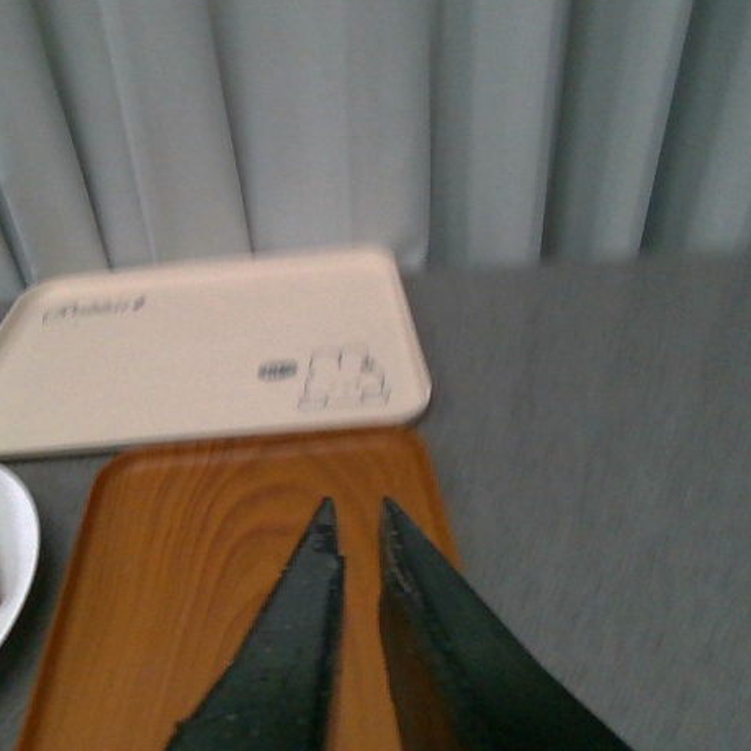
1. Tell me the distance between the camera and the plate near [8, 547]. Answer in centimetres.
36.9
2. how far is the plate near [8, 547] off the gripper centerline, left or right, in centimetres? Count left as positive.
+16.7
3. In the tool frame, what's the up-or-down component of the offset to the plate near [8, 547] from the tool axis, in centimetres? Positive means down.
+20.4
